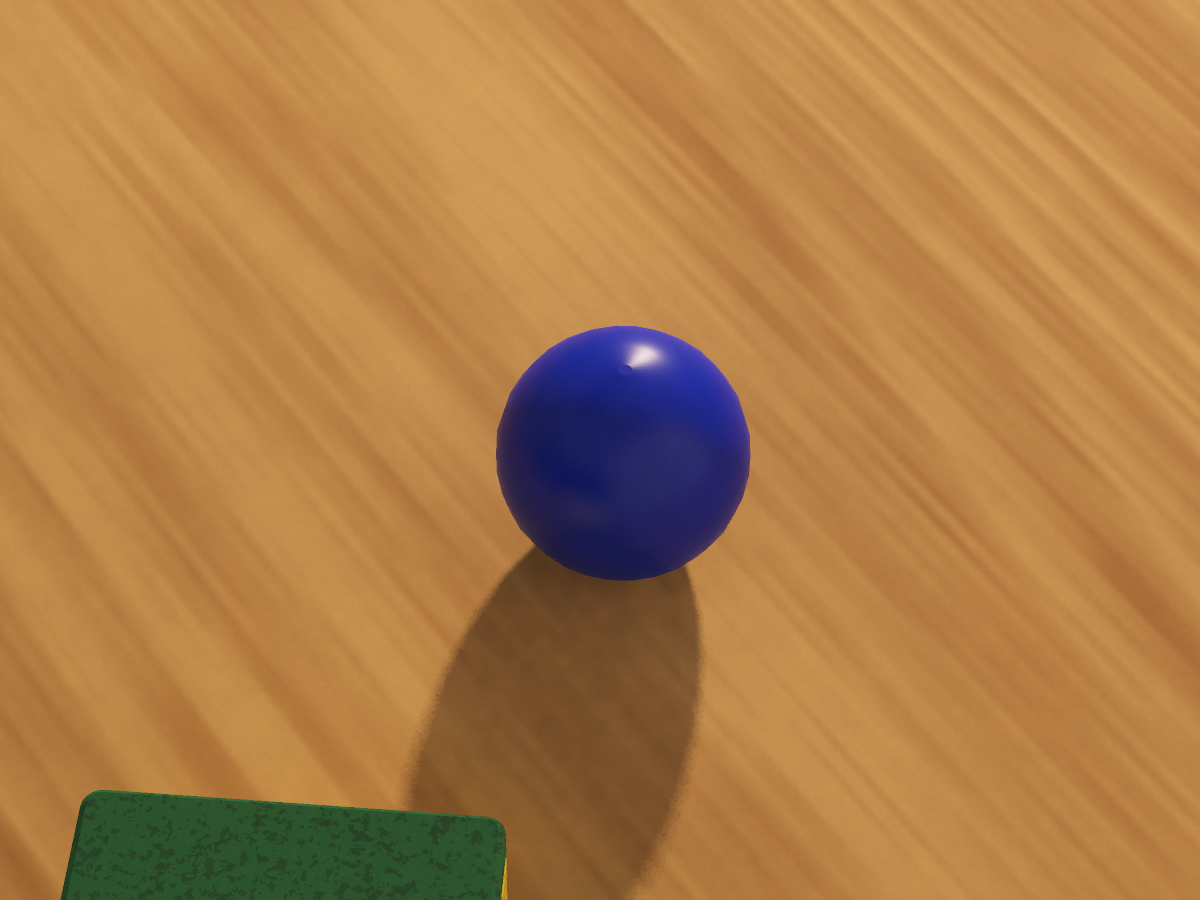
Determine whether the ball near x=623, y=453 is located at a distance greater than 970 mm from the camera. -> No.
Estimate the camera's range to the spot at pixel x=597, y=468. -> 476 mm.
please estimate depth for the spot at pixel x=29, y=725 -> 486 mm.
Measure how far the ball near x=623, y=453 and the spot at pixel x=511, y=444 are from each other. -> 20 mm.
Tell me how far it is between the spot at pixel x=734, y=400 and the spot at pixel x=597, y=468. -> 27 mm.
